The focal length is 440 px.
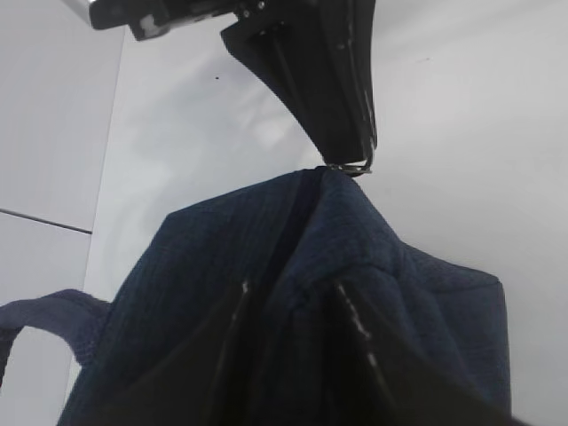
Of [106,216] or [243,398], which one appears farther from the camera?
[106,216]

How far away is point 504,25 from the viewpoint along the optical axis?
27.2 cm

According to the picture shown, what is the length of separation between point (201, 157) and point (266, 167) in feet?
0.262

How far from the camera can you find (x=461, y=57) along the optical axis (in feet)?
0.924

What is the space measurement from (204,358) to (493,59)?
26.3 cm

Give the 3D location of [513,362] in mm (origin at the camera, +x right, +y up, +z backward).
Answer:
(114, -82, -220)

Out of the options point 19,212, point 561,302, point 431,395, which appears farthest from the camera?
point 19,212

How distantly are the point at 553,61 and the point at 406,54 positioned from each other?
0.296 feet

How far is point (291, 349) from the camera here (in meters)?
0.103

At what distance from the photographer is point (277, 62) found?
0.516 ft

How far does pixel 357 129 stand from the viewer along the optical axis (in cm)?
15.5

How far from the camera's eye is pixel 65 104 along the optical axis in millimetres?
469

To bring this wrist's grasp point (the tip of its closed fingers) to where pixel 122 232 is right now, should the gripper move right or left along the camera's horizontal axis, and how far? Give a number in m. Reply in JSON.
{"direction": "left", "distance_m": 0.163}

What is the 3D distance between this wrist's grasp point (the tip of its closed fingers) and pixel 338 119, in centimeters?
7.2

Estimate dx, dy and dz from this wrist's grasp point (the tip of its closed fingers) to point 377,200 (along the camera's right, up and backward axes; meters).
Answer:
(0.059, 0.031, -0.166)

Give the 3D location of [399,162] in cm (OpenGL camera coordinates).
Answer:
(7.5, 2.3, -28.5)

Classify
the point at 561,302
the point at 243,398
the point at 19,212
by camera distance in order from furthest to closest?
the point at 19,212
the point at 561,302
the point at 243,398

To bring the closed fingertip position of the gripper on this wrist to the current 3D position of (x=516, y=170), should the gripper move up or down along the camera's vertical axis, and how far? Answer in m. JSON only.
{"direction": "up", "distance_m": 0.047}

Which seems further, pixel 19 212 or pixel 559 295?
pixel 19 212

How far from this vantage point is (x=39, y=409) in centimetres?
43.3

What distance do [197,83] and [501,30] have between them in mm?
273

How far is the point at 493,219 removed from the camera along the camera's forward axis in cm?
24.3

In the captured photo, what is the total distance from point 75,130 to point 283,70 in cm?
39.2

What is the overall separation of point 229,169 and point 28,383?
28.9 cm

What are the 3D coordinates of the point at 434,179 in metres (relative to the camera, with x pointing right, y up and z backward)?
(0.092, 0.012, -0.269)

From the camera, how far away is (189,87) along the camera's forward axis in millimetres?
439

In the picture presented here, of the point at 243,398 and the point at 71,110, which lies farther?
the point at 71,110
